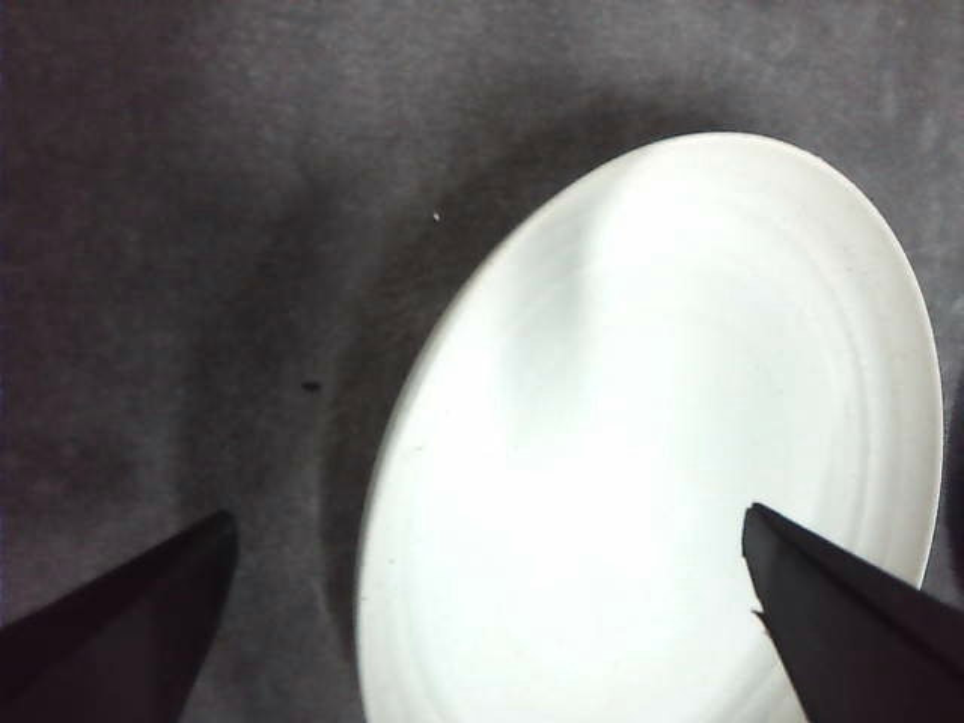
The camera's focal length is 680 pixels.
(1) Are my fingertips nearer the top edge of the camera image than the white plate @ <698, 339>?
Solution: No.
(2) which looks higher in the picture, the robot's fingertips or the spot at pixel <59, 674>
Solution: The robot's fingertips are higher in the picture.
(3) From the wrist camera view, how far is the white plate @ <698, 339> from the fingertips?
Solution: It measures 0.105 metres.
